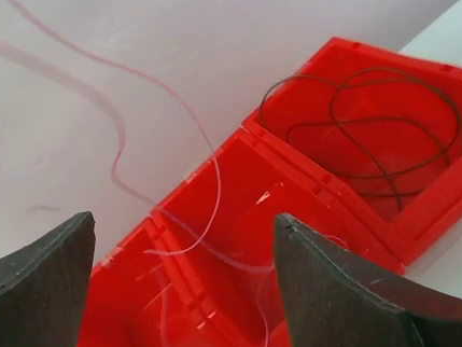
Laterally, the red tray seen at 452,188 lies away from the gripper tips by 17.8 cm to the right.
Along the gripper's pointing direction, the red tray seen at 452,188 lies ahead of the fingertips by 8.6 cm.
